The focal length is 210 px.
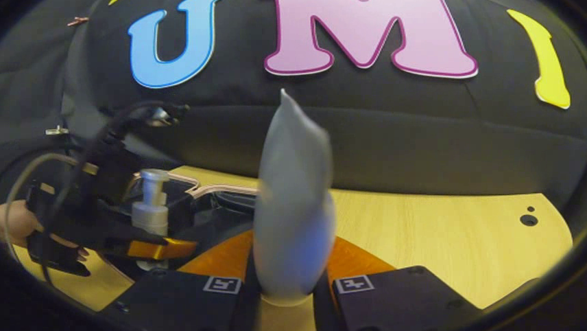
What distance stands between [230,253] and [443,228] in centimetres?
36.9

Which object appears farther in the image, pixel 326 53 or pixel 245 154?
pixel 245 154

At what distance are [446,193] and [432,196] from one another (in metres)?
0.048

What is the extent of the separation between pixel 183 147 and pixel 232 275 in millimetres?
538

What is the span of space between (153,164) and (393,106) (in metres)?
0.703

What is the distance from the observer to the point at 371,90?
0.310m

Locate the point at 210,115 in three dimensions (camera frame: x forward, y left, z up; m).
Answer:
(0.420, 0.181, 0.126)

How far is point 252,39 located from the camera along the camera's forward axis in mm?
302

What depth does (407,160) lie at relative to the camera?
14.33 inches

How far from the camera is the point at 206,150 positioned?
0.500m

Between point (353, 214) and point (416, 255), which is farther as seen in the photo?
point (353, 214)

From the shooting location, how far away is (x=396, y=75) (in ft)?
0.921

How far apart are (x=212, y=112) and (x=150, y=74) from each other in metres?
0.224

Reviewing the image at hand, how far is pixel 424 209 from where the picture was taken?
0.349 m

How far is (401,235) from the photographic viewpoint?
0.960ft

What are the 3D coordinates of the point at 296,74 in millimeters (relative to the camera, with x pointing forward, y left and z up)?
(326, -7, 177)

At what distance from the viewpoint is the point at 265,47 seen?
0.308 m

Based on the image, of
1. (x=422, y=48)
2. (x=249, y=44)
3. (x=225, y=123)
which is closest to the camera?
(x=422, y=48)

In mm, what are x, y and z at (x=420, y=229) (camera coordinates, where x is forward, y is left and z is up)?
(297, -226, -130)

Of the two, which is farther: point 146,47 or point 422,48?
point 146,47

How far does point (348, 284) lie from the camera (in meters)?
0.069

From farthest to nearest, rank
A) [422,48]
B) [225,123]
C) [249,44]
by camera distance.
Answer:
[225,123] > [249,44] > [422,48]

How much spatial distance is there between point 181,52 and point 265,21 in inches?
7.94
